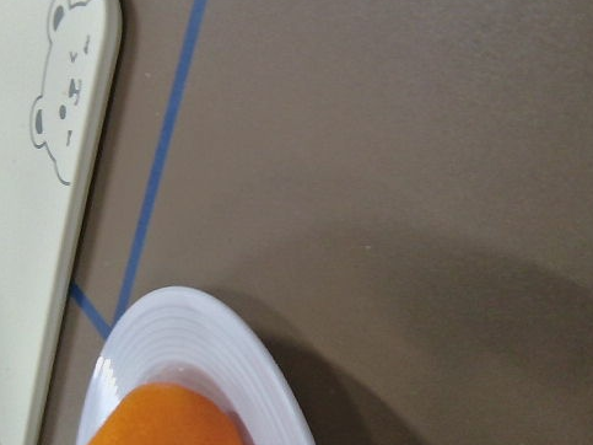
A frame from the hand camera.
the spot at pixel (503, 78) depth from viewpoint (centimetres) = 16
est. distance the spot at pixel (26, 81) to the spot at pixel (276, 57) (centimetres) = 26
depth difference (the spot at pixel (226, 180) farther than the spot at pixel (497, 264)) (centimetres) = 8
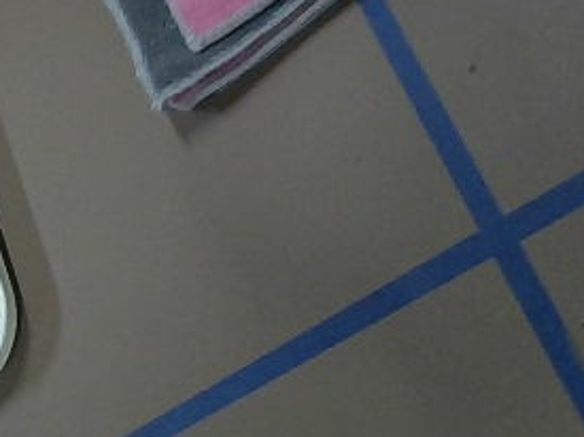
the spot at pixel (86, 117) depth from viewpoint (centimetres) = 45
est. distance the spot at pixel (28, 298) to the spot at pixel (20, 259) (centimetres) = 2
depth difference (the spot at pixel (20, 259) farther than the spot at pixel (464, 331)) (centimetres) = 12
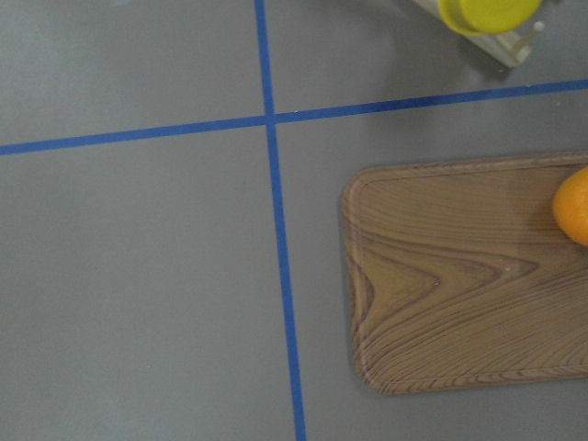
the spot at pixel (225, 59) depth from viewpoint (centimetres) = 44
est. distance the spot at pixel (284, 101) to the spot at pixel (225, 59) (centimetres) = 7
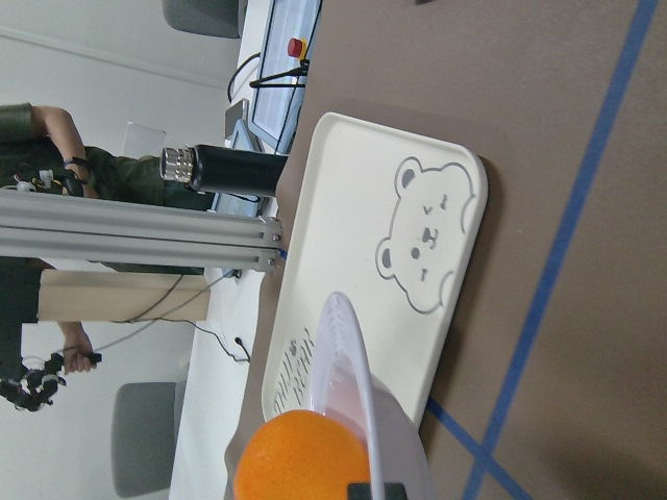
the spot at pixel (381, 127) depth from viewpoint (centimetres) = 42
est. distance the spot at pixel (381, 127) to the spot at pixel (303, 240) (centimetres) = 18
